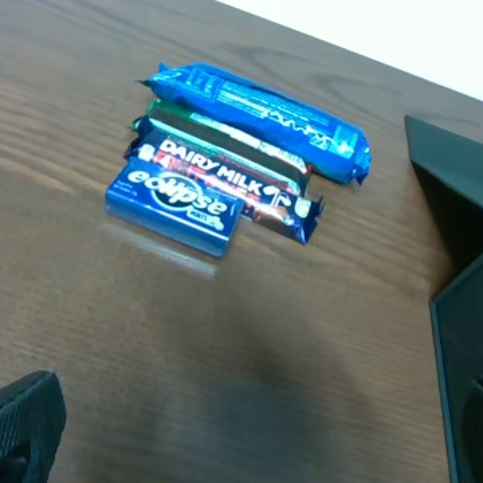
the blue wrapper at (163, 200) length ... 78 millimetres
the shiny blue foil packet at (219, 94) distance to camera ... 322 millimetres
the blue wrapper at (163, 200) / the shiny blue foil packet at (219, 94) distance ... 107 millimetres
